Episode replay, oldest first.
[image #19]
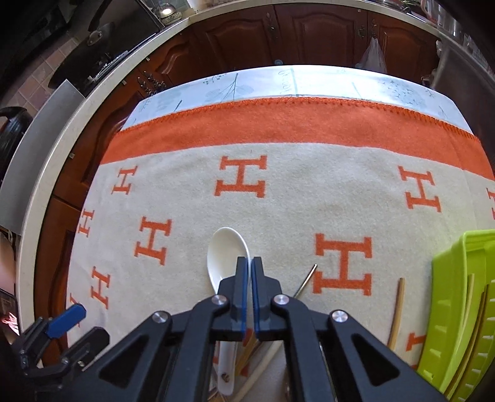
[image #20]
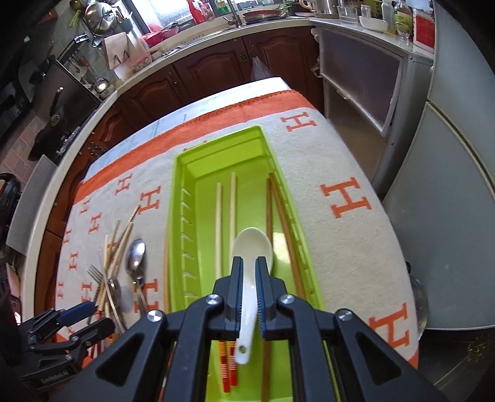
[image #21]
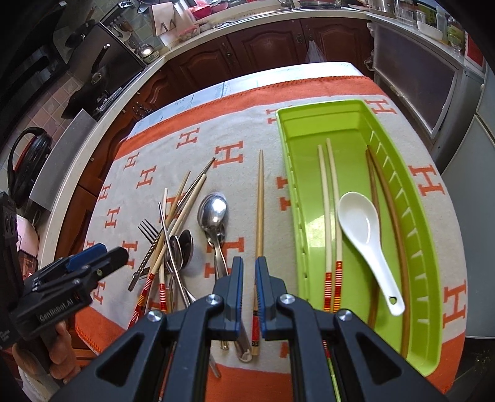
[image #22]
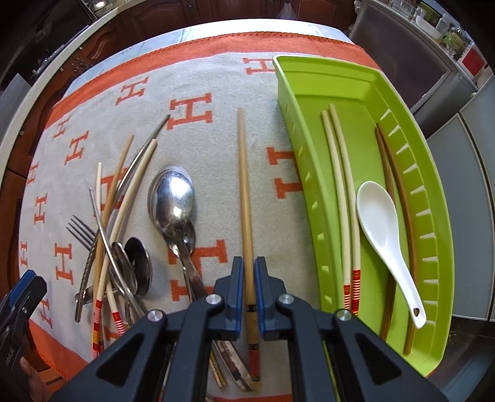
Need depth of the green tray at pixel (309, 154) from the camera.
Roughly 4.0in.
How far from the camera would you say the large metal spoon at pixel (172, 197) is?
Roughly 5.2in.
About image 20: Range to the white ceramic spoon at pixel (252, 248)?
Roughly 6.8in.
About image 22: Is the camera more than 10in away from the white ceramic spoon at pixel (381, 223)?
No.
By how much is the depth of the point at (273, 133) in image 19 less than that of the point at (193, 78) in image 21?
25.6in.
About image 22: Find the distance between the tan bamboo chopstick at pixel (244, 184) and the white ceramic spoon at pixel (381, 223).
Roughly 4.5in.
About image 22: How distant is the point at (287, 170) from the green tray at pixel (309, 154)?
Roughly 1.7in.
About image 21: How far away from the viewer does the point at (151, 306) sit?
Roughly 8.0in.
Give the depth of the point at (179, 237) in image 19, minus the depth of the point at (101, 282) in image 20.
-1.6in.
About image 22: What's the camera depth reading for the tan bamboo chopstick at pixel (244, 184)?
Roughly 5.5in.
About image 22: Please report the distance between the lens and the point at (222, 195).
Roughly 5.6in.
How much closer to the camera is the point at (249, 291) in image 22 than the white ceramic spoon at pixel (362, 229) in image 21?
1.5in.
